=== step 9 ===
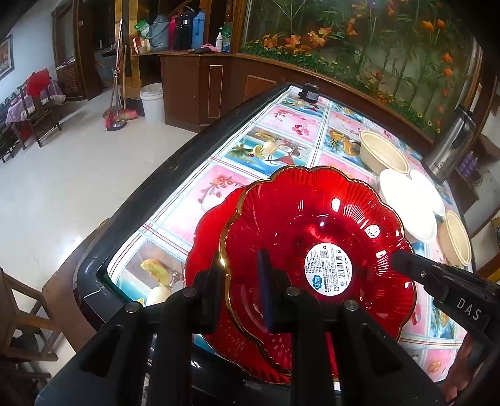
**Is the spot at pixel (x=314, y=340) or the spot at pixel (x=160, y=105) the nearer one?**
the spot at pixel (x=314, y=340)

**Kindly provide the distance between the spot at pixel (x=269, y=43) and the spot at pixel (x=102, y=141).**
~173 cm

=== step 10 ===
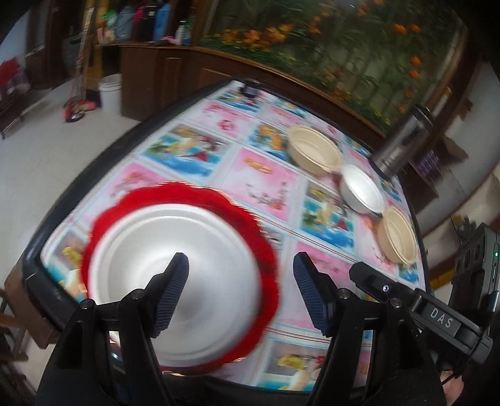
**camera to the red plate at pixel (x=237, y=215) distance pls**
~22 cm

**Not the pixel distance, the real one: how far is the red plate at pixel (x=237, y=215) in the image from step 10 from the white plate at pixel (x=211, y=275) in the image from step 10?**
~8 cm

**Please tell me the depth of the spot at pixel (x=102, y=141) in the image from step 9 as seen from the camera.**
~148 cm

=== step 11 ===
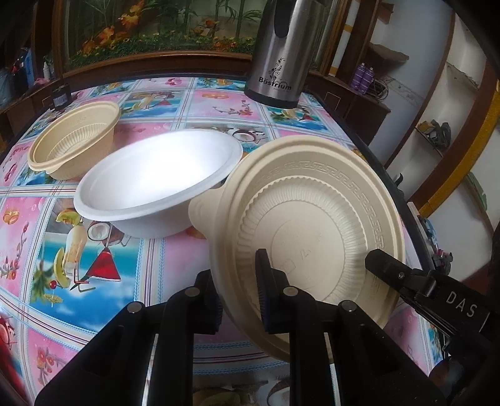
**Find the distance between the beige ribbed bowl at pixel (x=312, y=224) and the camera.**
~15 cm

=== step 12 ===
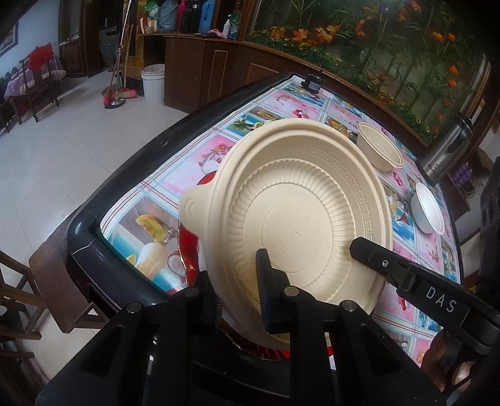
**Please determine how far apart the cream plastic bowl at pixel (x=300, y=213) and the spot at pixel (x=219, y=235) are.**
~8 cm

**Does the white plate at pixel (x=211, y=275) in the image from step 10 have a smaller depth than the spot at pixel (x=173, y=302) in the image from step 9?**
no

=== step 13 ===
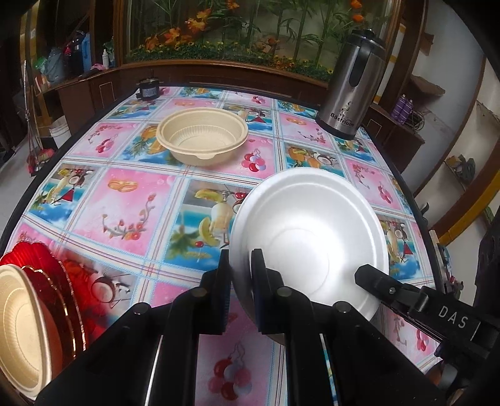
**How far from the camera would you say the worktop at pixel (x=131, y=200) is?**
~23 cm

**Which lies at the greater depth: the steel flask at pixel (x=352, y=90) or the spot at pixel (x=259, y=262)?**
the steel flask at pixel (x=352, y=90)

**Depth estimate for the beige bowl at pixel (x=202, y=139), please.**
~33 cm

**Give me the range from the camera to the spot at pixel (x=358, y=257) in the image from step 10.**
~30 cm

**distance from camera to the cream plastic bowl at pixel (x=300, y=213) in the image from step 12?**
~15 cm

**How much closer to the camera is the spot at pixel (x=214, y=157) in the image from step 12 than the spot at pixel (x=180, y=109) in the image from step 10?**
15 cm

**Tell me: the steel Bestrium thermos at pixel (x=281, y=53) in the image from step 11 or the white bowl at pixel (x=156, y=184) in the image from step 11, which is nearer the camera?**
the white bowl

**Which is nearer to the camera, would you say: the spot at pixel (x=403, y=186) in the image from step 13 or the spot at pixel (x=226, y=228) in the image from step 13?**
the spot at pixel (x=226, y=228) in the image from step 13

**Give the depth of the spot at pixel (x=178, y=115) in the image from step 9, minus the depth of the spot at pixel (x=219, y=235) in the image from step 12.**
147 cm

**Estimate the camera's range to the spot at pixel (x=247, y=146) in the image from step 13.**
~34 cm

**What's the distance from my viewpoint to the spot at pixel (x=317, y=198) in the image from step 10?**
~36 cm

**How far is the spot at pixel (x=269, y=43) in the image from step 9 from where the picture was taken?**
~101 cm

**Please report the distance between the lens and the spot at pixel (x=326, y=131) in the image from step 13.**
~45 cm

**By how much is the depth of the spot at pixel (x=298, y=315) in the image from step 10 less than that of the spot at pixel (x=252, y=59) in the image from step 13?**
76 cm

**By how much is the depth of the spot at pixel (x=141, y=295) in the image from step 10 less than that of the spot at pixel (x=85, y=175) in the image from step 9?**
114 cm

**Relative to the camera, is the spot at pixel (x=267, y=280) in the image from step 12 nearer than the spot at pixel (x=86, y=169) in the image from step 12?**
yes

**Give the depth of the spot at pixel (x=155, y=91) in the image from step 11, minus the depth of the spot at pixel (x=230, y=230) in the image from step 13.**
10 cm

